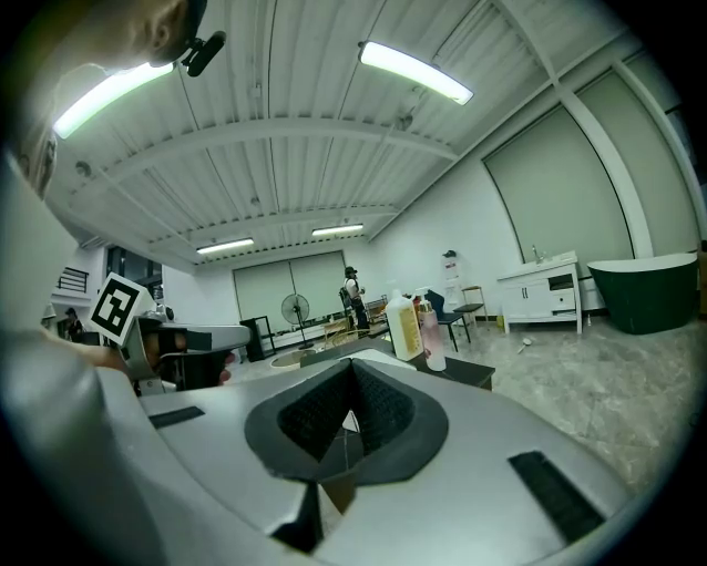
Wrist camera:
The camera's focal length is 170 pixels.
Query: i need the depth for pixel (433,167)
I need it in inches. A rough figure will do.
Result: 102in.
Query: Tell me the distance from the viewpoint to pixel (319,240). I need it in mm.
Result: The camera is 5031mm from pixel (319,240).
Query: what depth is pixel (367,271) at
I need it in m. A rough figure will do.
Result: Its depth is about 5.30m.
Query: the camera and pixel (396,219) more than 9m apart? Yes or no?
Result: No.
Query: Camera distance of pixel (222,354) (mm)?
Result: Roughly 152mm from the viewpoint.
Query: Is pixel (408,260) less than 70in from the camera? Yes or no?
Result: No.
